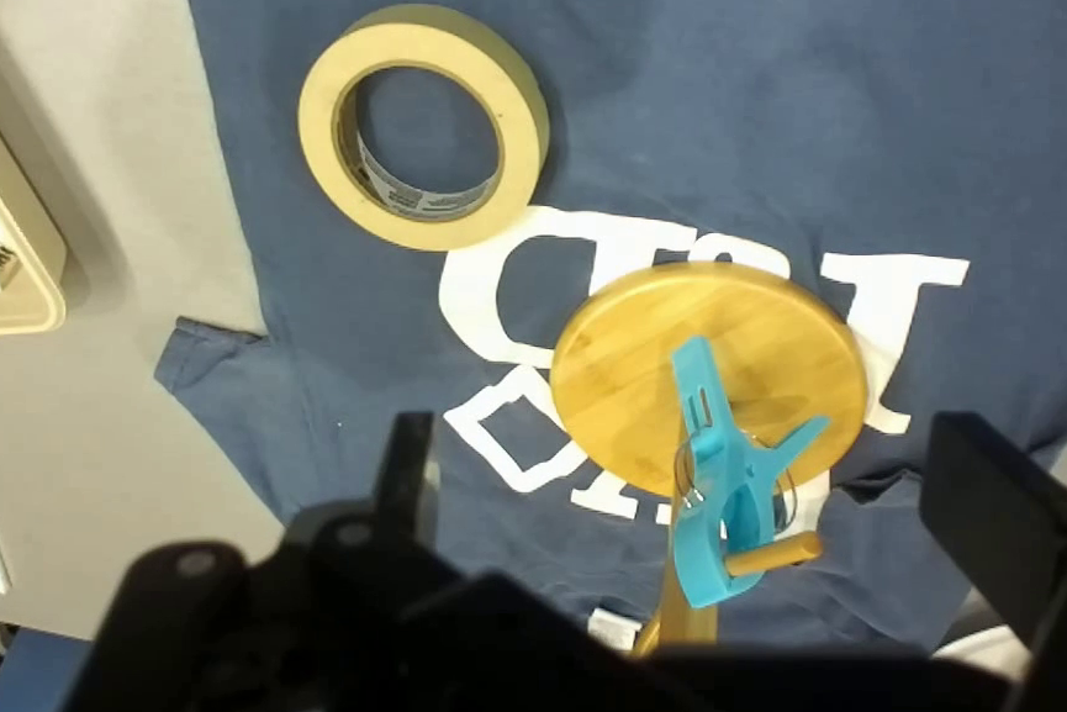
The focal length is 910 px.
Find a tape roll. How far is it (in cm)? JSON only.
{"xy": [417, 36], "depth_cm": 36.9}
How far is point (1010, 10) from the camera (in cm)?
33.2
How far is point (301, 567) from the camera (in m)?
0.114
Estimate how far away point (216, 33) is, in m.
0.430
